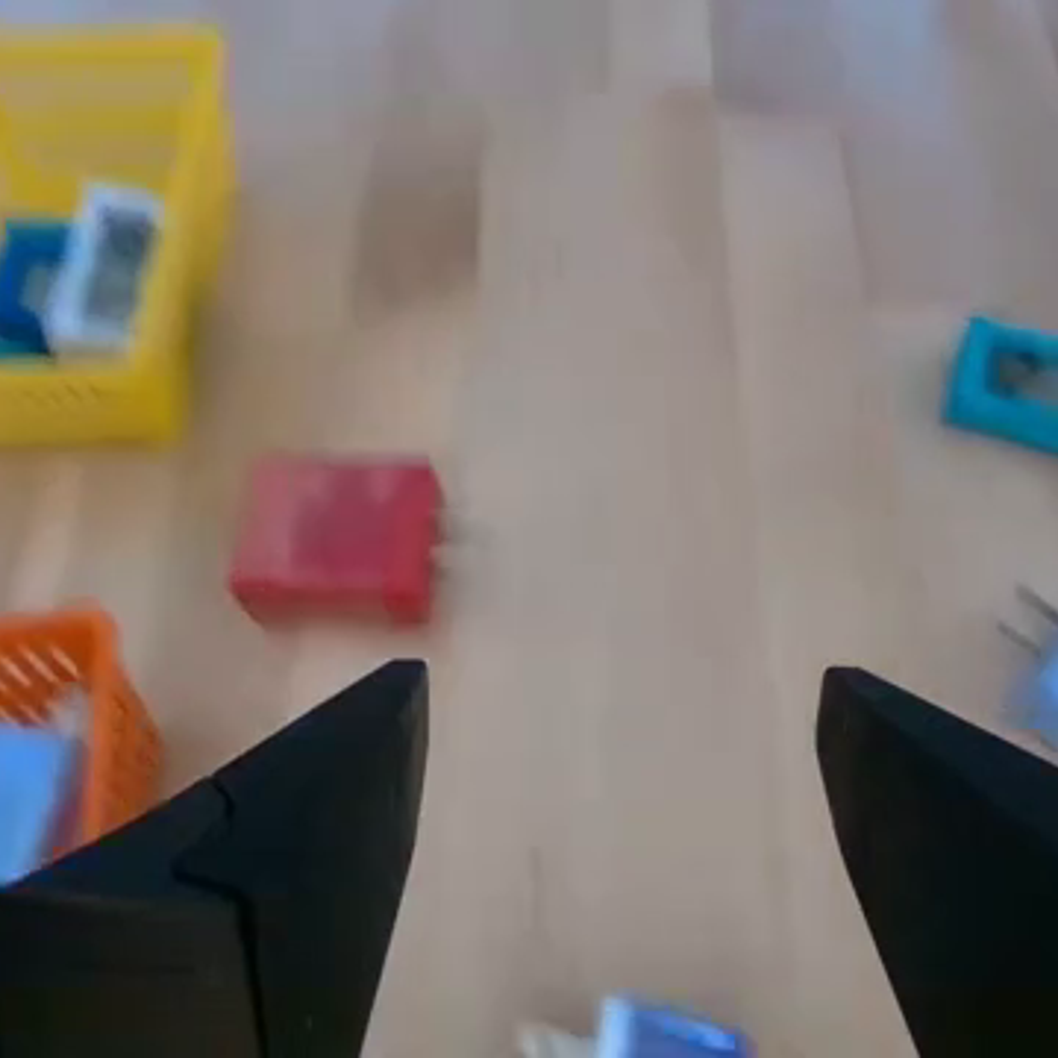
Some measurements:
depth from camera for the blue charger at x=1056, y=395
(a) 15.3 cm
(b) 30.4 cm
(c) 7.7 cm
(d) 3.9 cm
b

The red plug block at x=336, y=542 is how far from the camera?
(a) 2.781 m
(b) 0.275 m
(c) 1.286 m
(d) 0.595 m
b

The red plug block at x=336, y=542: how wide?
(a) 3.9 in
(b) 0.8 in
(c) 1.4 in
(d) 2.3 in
d

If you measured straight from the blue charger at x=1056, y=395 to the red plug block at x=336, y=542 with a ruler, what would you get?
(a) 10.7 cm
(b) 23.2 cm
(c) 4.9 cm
b

